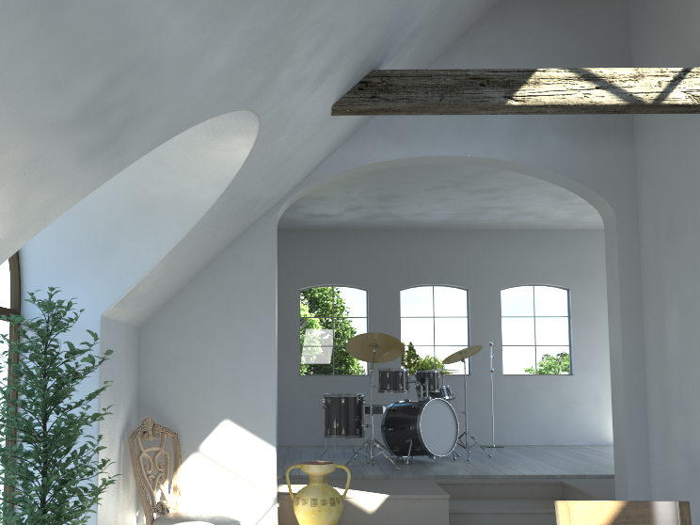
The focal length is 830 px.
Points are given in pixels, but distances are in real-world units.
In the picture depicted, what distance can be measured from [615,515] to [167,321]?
3.96 metres

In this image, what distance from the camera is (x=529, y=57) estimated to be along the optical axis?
6596mm

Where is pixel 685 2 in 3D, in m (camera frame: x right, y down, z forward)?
(2.21, -1.72, 5.71)

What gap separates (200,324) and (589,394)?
6942 millimetres

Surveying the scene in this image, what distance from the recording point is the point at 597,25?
21.8 ft

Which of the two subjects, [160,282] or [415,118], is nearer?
[160,282]

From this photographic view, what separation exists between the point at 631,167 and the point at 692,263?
1.21 meters

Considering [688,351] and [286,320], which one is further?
[286,320]

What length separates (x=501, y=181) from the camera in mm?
8792

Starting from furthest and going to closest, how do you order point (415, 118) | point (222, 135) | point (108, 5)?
point (415, 118), point (222, 135), point (108, 5)

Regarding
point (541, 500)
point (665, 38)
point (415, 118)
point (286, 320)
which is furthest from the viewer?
point (286, 320)

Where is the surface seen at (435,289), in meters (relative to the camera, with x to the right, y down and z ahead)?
(1.17, 0.37, 11.65)

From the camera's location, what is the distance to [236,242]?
6292mm

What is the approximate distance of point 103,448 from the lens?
457 cm

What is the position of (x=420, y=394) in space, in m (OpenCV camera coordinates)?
(0.82, 1.55, 9.78)

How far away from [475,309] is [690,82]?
6480 millimetres

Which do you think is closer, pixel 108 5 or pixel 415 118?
pixel 108 5

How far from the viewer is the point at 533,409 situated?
37.3 feet

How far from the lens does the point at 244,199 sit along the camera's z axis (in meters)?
5.41

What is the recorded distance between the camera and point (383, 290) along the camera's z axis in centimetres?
1150

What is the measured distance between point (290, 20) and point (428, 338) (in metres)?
8.45

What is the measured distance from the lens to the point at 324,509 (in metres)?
6.33

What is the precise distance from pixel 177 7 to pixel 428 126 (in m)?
4.05
